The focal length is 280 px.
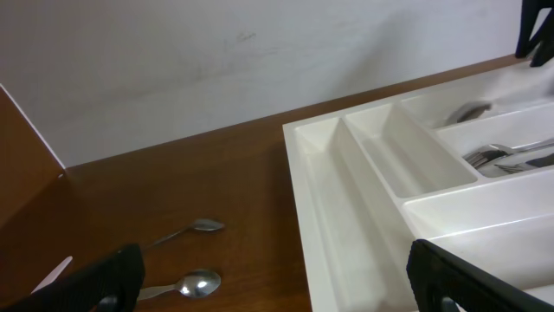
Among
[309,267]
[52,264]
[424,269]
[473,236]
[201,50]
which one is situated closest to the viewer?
[424,269]

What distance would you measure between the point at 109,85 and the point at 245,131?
0.29 meters

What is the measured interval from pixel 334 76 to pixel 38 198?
2.127 ft

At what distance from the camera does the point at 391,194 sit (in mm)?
271

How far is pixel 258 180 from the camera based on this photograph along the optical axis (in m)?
0.42

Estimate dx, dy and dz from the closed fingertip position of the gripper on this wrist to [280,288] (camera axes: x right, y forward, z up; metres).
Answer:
(0.003, 0.172, -0.092)

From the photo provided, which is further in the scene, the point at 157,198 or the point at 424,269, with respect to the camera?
the point at 157,198

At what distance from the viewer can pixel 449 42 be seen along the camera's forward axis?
21.93 inches

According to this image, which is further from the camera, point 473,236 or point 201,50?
point 201,50

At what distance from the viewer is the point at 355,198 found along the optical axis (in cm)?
35.0

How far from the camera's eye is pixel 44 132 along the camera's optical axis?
1.983ft

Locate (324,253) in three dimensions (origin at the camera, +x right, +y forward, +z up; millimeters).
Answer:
(38, 231, -80)

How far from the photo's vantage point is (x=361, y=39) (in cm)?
54.5

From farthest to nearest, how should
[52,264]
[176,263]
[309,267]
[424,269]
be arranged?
1. [52,264]
2. [176,263]
3. [309,267]
4. [424,269]

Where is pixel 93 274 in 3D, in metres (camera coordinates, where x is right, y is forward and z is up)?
(-0.047, 0.071, -0.030)

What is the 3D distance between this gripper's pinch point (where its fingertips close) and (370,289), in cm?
19.6

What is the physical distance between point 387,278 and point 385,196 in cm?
7.6

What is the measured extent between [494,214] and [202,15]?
0.52 meters

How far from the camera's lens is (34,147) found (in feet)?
1.95

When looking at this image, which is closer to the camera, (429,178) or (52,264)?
(429,178)

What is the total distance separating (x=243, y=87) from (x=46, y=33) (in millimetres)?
371

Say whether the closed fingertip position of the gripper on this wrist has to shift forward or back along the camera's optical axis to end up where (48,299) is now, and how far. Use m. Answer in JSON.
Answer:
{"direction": "back", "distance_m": 0.036}

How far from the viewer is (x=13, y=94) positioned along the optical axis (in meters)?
0.56

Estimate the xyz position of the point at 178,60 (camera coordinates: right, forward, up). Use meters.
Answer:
(-0.193, 0.542, 0.186)

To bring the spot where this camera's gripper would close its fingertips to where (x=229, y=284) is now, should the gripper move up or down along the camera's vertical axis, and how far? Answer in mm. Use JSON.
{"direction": "down", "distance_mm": 96}

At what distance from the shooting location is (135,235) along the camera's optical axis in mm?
387

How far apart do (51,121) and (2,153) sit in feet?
0.34
